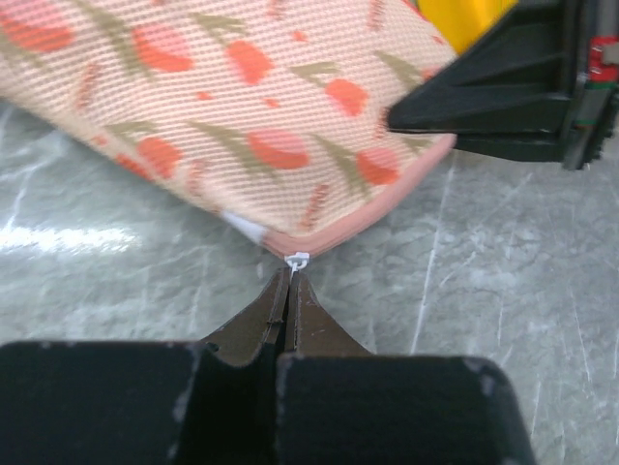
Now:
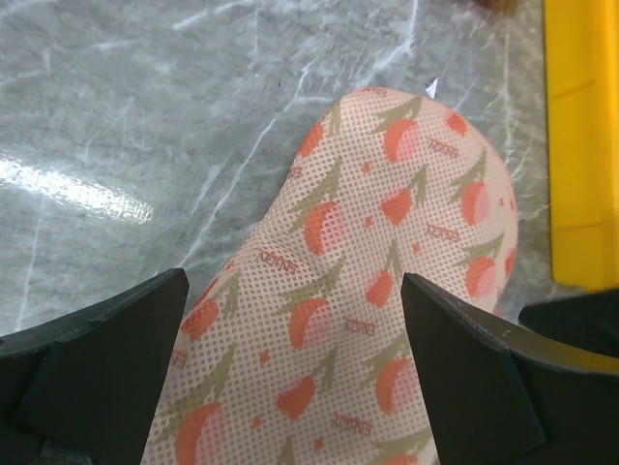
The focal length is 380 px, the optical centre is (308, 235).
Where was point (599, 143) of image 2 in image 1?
out of view
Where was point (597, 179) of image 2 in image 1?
out of view
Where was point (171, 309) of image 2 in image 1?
on the gripper
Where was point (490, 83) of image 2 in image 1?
out of view
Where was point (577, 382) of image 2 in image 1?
on the gripper
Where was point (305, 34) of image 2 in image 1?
out of view
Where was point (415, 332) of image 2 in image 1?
on the gripper
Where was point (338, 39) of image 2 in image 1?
out of view
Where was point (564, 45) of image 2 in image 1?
out of view
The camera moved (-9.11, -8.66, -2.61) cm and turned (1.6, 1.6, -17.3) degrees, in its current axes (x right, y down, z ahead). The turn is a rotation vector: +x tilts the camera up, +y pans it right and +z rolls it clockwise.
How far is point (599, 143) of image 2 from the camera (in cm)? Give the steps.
In image 1: out of view, so can't triangulate
Depth by eye ≈ 30.8 cm
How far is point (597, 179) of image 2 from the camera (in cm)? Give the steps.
In image 1: out of view, so can't triangulate
Depth by eye ≈ 30.9 cm
